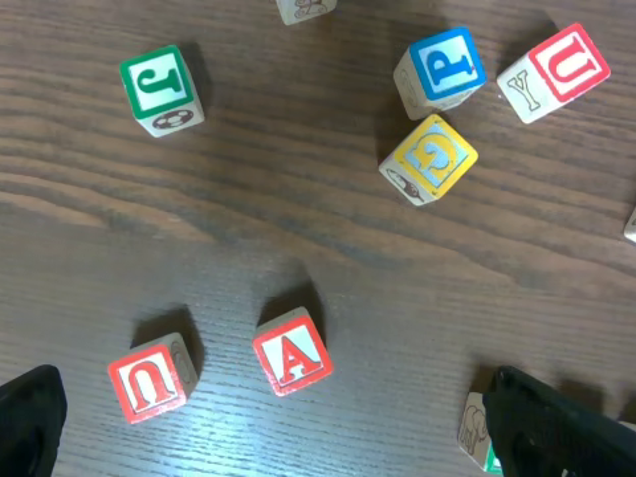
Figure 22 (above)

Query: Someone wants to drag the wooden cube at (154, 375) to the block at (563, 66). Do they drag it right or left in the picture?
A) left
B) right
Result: B)
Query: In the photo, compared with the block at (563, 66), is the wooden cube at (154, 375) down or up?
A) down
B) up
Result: A)
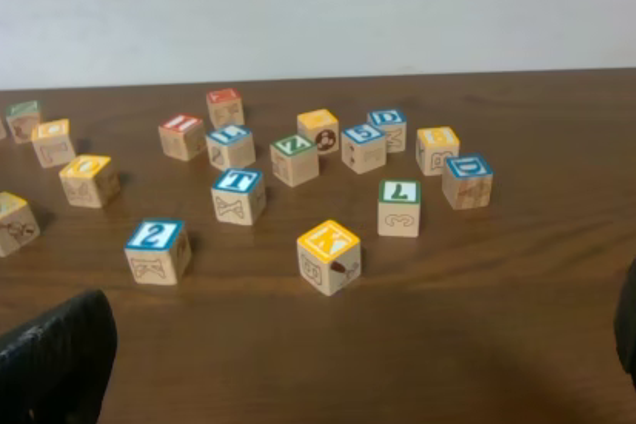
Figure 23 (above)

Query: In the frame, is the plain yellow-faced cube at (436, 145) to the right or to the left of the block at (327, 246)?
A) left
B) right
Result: B)
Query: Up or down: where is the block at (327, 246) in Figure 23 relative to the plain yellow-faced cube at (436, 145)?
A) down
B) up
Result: A)
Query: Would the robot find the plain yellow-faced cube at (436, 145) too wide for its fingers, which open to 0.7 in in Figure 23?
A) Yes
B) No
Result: A)
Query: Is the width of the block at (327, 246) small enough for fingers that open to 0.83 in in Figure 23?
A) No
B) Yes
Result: A)
